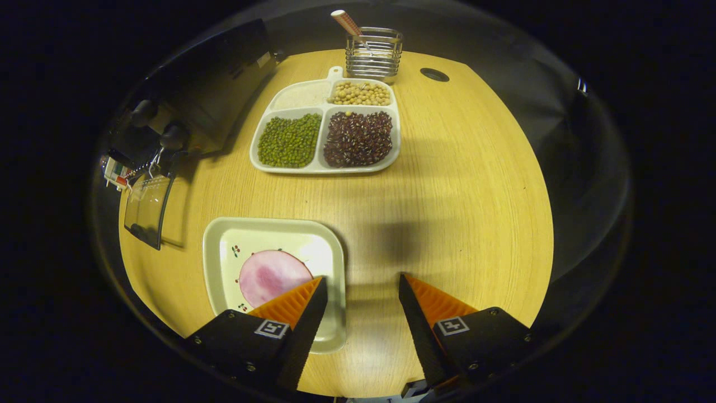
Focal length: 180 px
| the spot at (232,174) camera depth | 18.2 centimetres |
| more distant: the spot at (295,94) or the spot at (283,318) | the spot at (295,94) |
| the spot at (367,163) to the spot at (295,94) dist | 16.7 centimetres |
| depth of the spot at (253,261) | 14.8 centimetres |
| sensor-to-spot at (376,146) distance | 17.8 centimetres |
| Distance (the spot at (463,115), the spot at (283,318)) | 33.2 centimetres |
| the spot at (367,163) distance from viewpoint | 17.5 centimetres |
